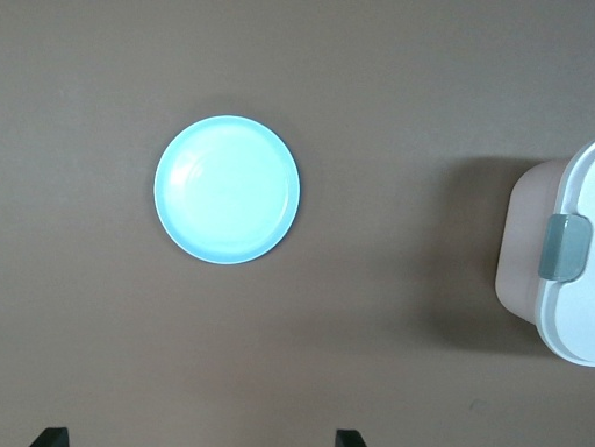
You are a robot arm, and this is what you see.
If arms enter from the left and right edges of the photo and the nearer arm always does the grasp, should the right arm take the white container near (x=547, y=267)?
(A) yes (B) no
A
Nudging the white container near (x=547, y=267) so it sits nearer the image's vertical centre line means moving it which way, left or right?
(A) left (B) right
A
